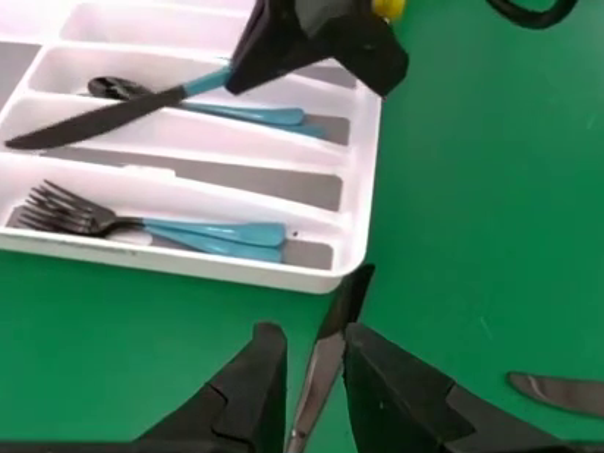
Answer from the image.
Robot, how far up or down in your own frame do you need to shift to line up with the knife at (597, 398) (millimeters)? Use signs: + is down. 103
Distance between end-effector fingertips and the crossing blue handle at (261, 233) (millimeters)? 211
lateral/vertical alignment correction for the spoon at (118, 88)
Answer in millimeters. Use signs: + is left and down. (135, -62)
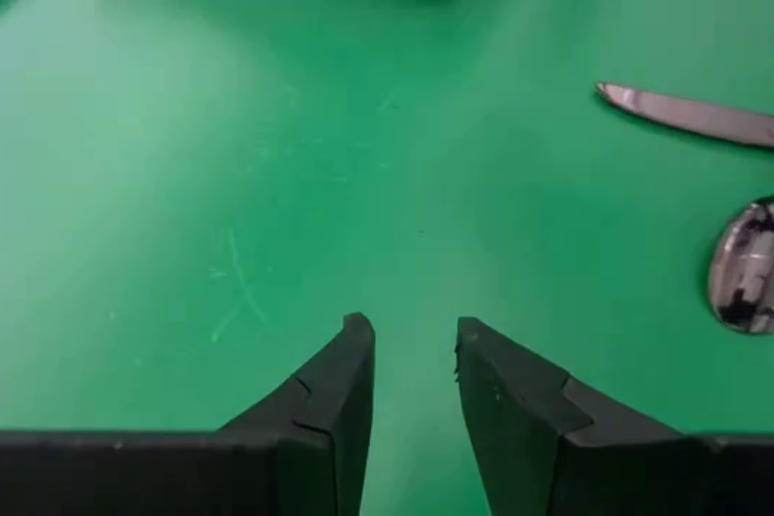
Robot, how far up or down in your own frame do you need to shift to line up with the knife at (750, 128) (millimeters)? Count down as positive. -43
